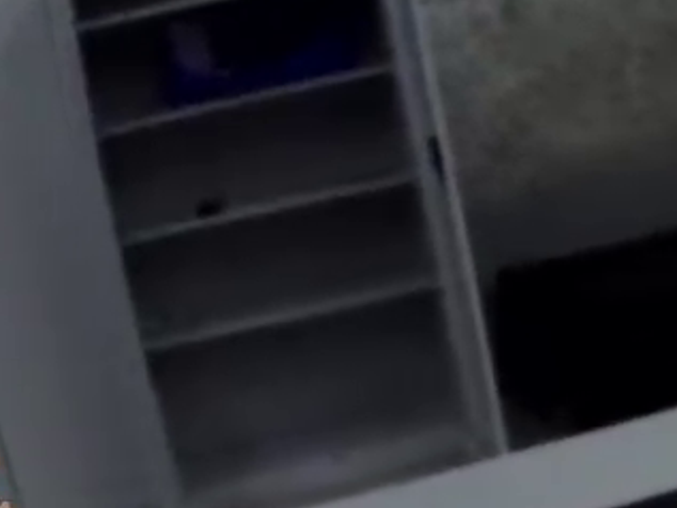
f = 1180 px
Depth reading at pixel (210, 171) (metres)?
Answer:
3.91 m
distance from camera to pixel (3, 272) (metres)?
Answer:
3.55 m
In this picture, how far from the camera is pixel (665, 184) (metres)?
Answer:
4.25 m
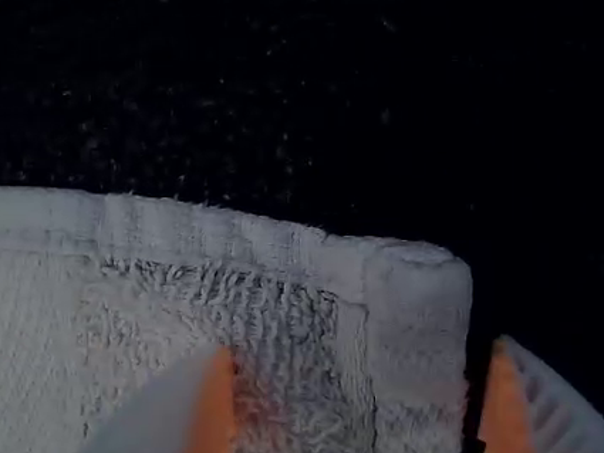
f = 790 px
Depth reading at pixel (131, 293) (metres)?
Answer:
0.12 m
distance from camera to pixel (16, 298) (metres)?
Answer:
0.13 m
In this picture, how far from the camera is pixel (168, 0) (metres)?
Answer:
0.11 m
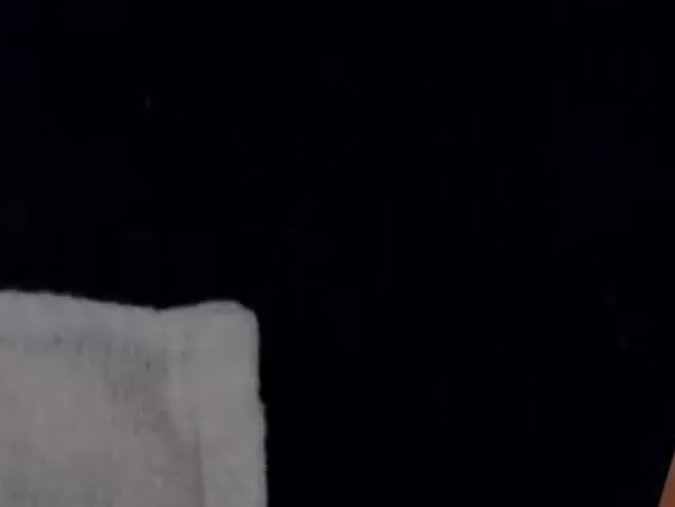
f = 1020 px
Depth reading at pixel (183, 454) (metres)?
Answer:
0.19 m
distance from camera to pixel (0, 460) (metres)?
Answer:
0.19 m
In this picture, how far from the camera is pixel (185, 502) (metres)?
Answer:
0.19 m
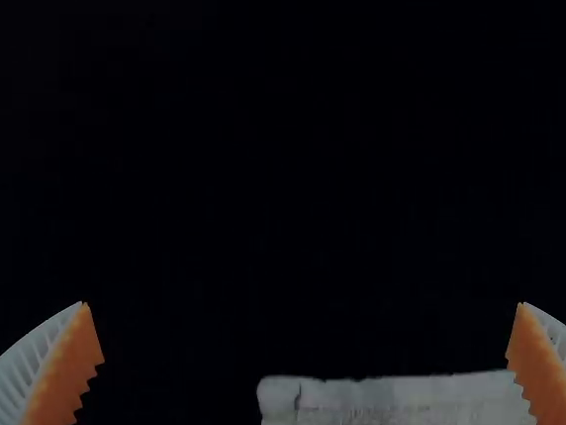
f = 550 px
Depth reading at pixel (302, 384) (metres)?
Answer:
0.16 m
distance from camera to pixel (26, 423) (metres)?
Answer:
0.08 m
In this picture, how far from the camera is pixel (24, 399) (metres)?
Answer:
0.08 m
